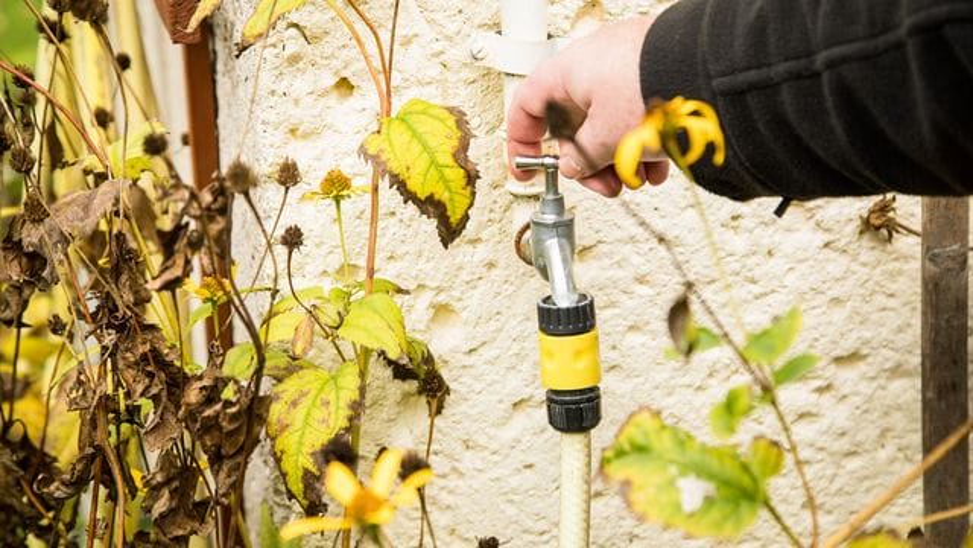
Input: Find the real distance, not the image one, between the green leaf near 684,478 and the yellow hose connector near 570,361.
A) 268 mm B) 150 mm
Output: B) 150 mm
Input: how far between the yellow flower near 362,497 and the spot at pixel 964,122
A) 78 mm B) 760 mm C) 166 mm D) 356 mm
Output: D) 356 mm
Input: Can you tell how far the yellow hose connector is from the camera?
A) 2517 mm B) 5341 mm C) 11332 mm D) 1186 mm
Output: D) 1186 mm
Input: Tell me the distance between the camera and the yellow flower near 362,497.
A) 418 mm B) 994 mm C) 645 mm D) 271 mm
Output: B) 994 mm
Input: Length of the straight line joining the spot at pixel 856,95 and the spot at pixel 681,457?
A) 127 mm B) 207 mm
Output: B) 207 mm
Input: what is distance of the green leaf near 684,478 to the camera
A) 4405 mm B) 8980 mm C) 1060 mm D) 2161 mm
Output: C) 1060 mm
Input: From the camera, how far is the spot at pixel 766,452?
A) 1009 mm B) 591 mm
Output: A) 1009 mm
